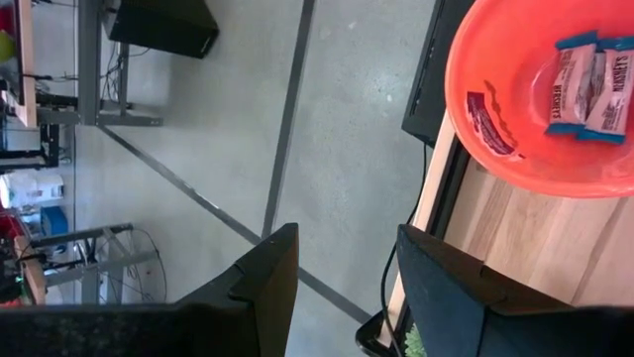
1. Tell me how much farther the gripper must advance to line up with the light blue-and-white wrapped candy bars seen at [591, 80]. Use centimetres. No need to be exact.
Roughly 20 cm ahead of the tips.
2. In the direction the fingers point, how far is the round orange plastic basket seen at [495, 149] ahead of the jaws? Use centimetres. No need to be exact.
The round orange plastic basket seen at [495, 149]: 15 cm.
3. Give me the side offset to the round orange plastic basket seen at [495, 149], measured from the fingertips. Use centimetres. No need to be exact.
13 cm right, approximately.
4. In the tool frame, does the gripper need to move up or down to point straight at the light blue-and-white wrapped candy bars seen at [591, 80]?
In gripper coordinates, the vertical direction toward the light blue-and-white wrapped candy bars seen at [591, 80] is up.
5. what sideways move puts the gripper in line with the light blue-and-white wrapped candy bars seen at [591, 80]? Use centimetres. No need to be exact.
Maybe 23 cm right.
